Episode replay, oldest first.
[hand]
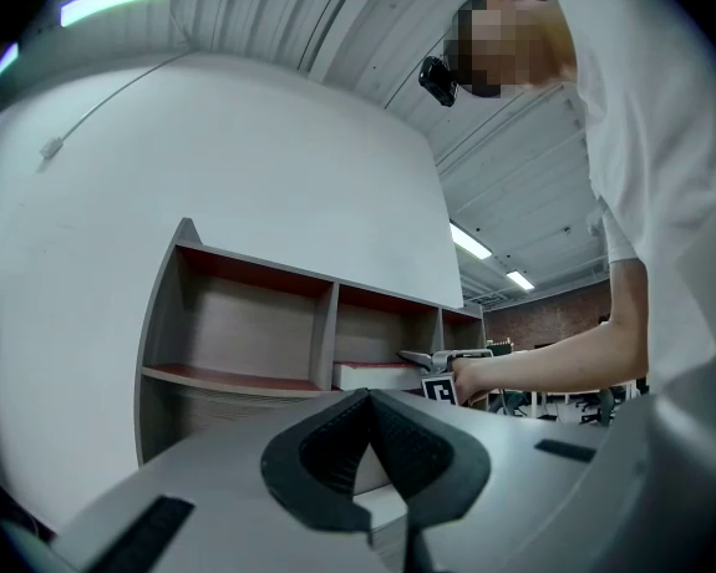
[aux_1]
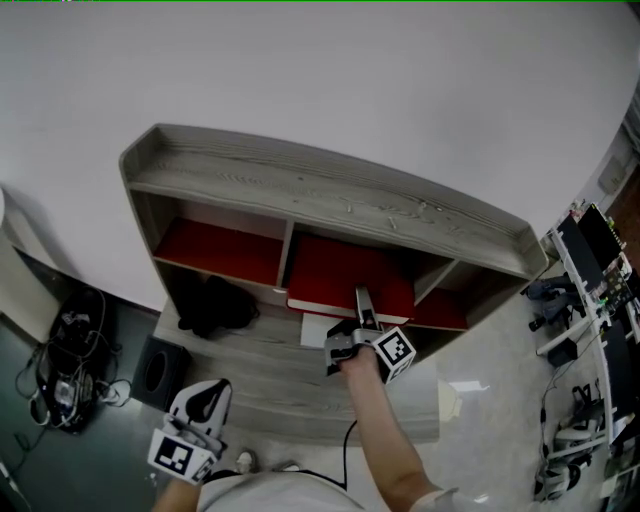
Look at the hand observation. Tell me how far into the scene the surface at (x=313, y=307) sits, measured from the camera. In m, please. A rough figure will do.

The camera is 0.45 meters from the surface at (x=313, y=307).

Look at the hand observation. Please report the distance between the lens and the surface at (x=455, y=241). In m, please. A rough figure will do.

2.02 meters from the camera.

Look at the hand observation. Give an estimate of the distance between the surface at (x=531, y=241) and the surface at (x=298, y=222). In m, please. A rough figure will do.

Best guess: 3.53 meters.

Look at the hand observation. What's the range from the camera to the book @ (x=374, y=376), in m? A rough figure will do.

The depth is 0.30 meters.

